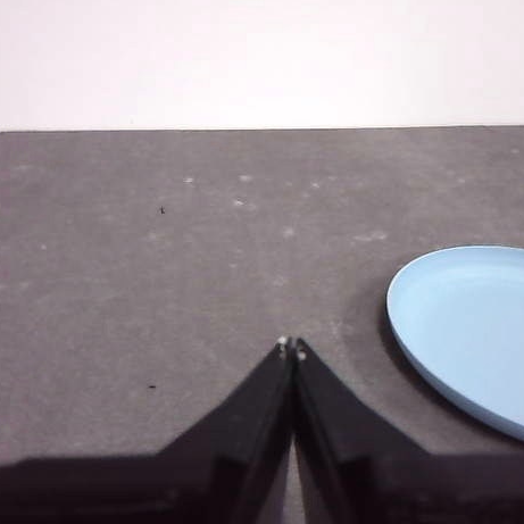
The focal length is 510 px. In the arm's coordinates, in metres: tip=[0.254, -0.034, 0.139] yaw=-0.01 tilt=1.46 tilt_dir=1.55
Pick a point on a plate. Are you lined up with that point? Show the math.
Plate: pixel (522, 342)
Spot straight below the gripper: below the picture
Gap right in the picture ≈ 0.162 m
Gap up in the picture ≈ 0.178 m
Picture right, in the arm's axes = (cos(yaw), sin(yaw)) = (cos(-0.01), sin(-0.01)) = (1.000, -0.010)
Picture up, in the arm's axes = (-sin(yaw), cos(yaw)) = (0.010, 1.000)
Move = gap right * picture right + gap up * picture up = 0.162 * (1.000, -0.010) + 0.178 * (0.010, 1.000) = (0.164, 0.176) m
Target = tip + move = (0.254, -0.034) + (0.164, 0.176) = (0.418, 0.142) m
Distance to move = sqrt(0.164^2 + 0.176^2) = 0.241 m
Lined up (within 0.02 m)? 0.241 >= 0.02, so no
